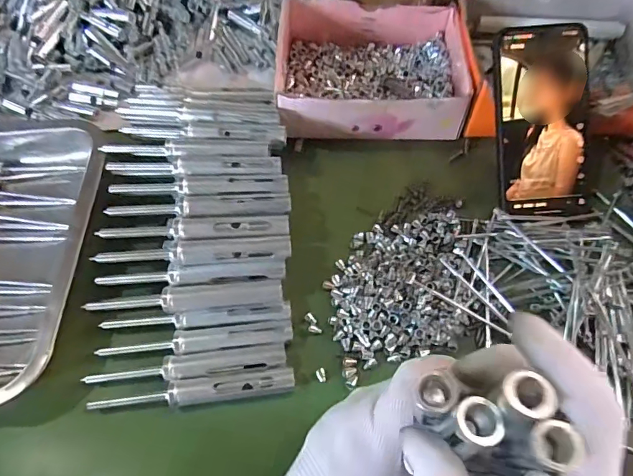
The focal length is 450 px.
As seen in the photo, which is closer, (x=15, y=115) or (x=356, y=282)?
(x=356, y=282)

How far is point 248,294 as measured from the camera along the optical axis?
1.123ft

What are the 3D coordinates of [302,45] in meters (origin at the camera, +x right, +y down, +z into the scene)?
(-0.015, -0.202, 0.484)

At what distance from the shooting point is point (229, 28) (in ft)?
1.716

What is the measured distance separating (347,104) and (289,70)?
0.098 metres

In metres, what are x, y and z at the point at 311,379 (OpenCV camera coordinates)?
(-0.004, 0.107, 0.330)

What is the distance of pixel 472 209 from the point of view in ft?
1.296

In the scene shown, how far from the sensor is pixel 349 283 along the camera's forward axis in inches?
14.21

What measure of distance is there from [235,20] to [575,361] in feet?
1.644

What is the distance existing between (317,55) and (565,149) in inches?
10.25

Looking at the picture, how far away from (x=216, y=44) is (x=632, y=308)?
47.2 cm

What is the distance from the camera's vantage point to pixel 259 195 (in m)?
0.364

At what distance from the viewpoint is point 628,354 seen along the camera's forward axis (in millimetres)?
312

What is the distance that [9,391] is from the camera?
0.302m

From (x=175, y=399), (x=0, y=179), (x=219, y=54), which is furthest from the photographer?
(x=219, y=54)

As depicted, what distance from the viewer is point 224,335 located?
1.099ft

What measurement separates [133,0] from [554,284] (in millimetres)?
525

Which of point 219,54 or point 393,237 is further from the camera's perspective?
point 219,54

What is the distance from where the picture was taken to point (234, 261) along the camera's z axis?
34.2 cm

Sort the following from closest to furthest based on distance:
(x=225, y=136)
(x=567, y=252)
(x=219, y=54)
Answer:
(x=567, y=252) → (x=225, y=136) → (x=219, y=54)

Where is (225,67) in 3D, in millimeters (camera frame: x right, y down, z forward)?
(-99, -185, 504)

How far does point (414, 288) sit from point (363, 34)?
0.935 ft

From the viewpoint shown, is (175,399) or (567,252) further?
(567,252)
